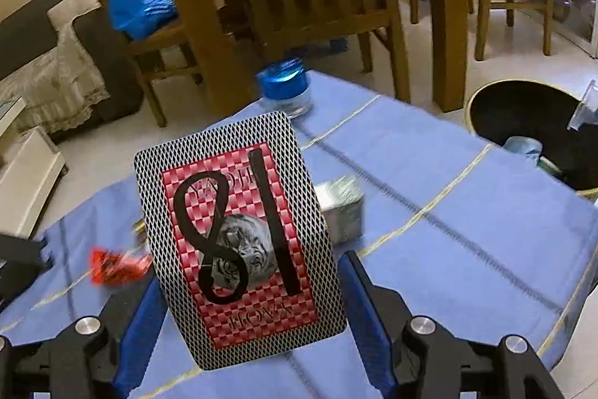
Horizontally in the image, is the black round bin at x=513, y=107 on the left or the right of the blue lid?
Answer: right
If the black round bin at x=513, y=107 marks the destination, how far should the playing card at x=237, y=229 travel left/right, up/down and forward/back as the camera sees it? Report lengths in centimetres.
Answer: right: 42.1 centimetres; up: 12.6 centimetres; forward: 31.6 centimetres
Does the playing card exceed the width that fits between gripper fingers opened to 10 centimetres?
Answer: no
